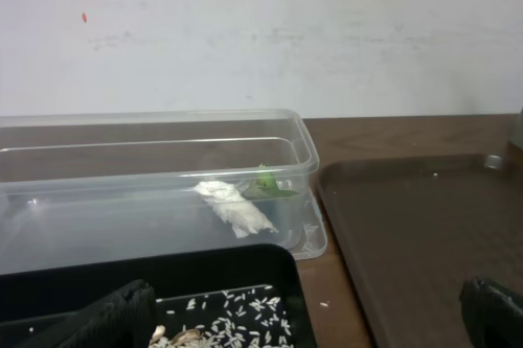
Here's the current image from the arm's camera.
From where this photo was taken, how far away is the white scrap at (235, 210)? Roughly is fine.
29 cm.
How far do I need to slide sideways to line up with the white scrap at (235, 210)? Roughly is fine.
6 cm left.
